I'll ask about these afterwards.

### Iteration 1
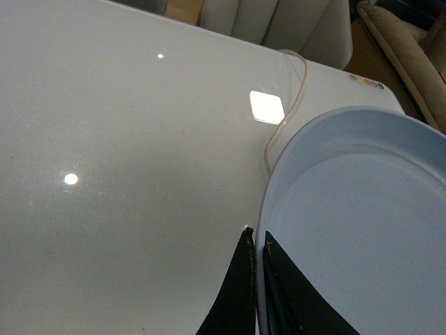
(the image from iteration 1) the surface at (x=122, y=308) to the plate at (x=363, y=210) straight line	266 millimeters
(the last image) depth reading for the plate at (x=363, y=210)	145 millimeters

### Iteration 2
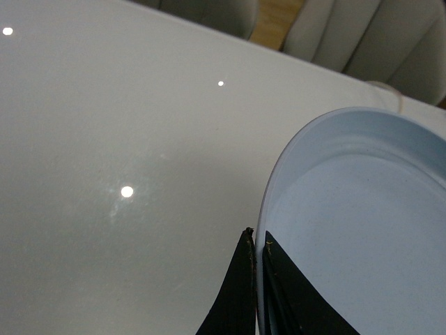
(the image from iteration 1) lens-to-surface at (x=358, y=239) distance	135 millimeters

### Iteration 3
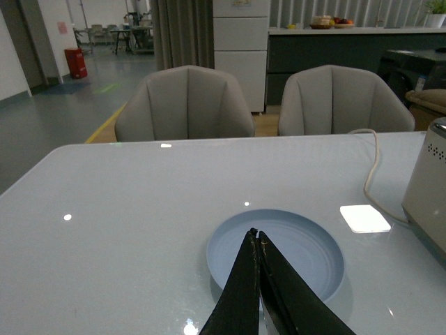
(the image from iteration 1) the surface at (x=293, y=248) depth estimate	121 millimeters
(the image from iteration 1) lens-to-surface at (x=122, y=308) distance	294 millimeters
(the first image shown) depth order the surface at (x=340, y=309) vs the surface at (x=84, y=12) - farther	The surface at (x=84, y=12)
